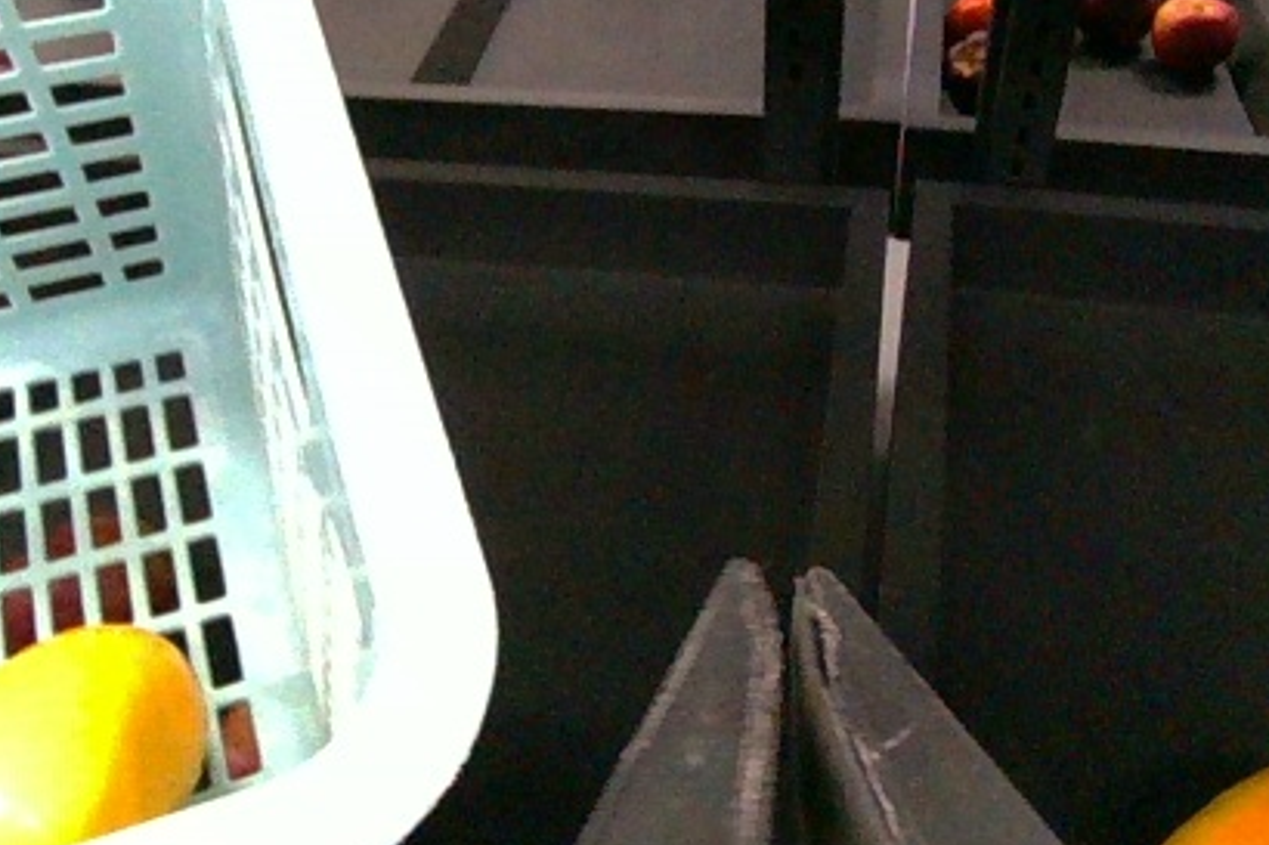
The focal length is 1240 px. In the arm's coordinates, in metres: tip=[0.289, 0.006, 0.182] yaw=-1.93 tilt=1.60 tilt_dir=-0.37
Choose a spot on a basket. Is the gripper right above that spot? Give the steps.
Basket: at (47, 348)
Spot straight below the gripper: (769, 610)
Offset right in the image ≈ -0.221 m
Offset up in the image ≈ 0.282 m
Image right, in the arm's axes = (cos(yaw), sin(yaw)) = (cos(-1.93), sin(-1.93)) = (-0.352, -0.936)
Image up, in the arm's axes = (-sin(yaw), cos(yaw)) = (0.936, -0.352)
Move = offset right × image right + offset up × image up = -0.221 × (-0.352, -0.936) + 0.282 × (0.936, -0.352) = (0.342, 0.108) m
Target = tip + move = (0.289, 0.006) + (0.342, 0.108) = (0.631, 0.114) m
Distance to move = √(0.342² + 0.108²) = 0.359 m
Lined up (within 0.02 m)? 0.359 ≥ 0.02, so no
